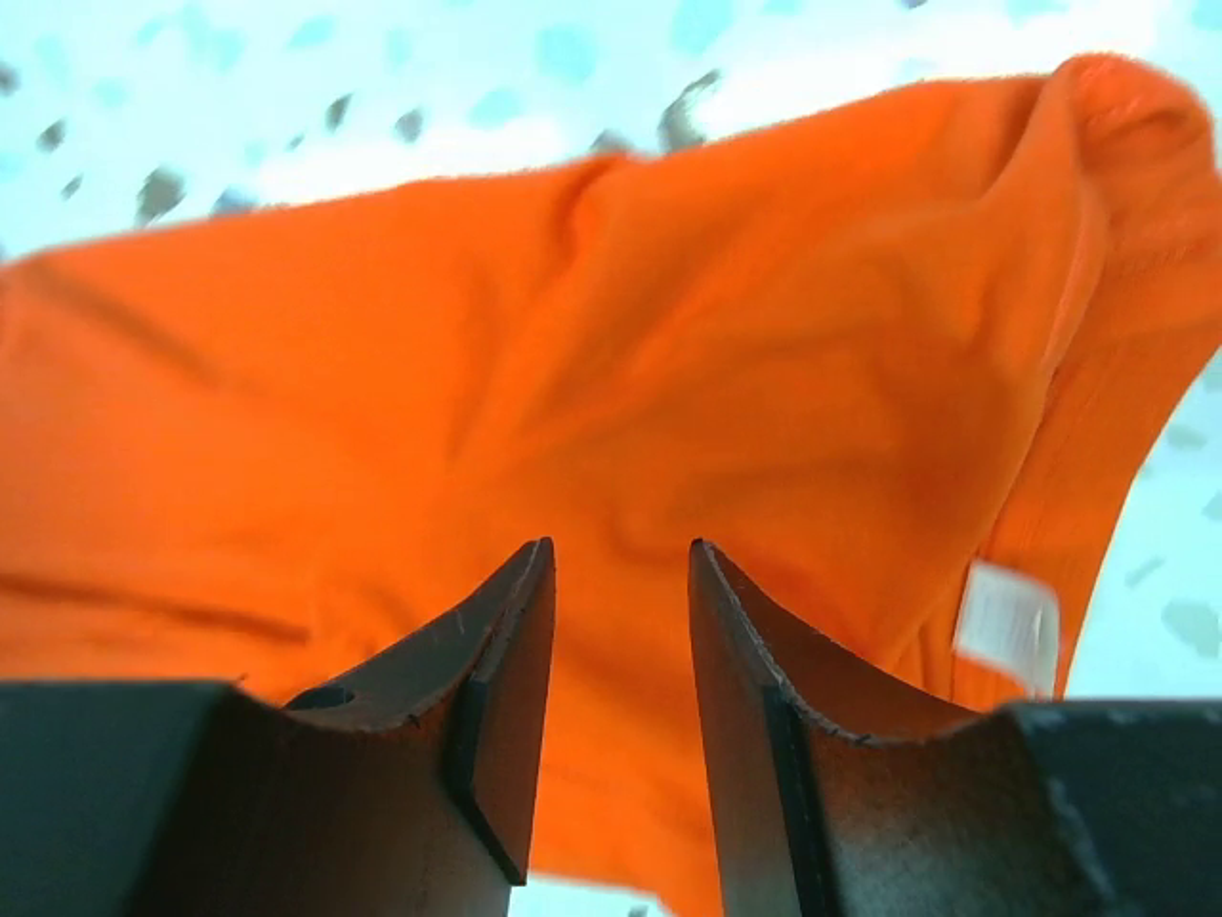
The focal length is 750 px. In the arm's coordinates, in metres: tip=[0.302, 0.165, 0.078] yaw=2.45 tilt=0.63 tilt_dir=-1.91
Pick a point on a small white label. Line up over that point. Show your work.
Small white label: at (1007, 631)
Going straight down, the gripper lands at: (662, 495)
Offset right in the picture ≈ 0.087 m
Offset up in the picture ≈ -0.031 m
Picture right, in the arm's axes = (cos(yaw), sin(yaw)) = (cos(2.45), sin(2.45)) = (-0.770, 0.638)
Picture up, in the arm's axes = (-sin(yaw), cos(yaw)) = (-0.638, -0.770)
Move = offset right × picture right + offset up × picture up = 0.087 × (-0.770, 0.638) + (-0.031) × (-0.638, -0.770) = (-0.047, 0.079) m
Goal = tip + move = (0.302, 0.165) + (-0.047, 0.079) = (0.255, 0.244) m
Distance to move = √((-0.047)² + 0.079²) = 0.092 m
Lined up before the move (within 0.02 m)? 0.092 ≥ 0.02, so no
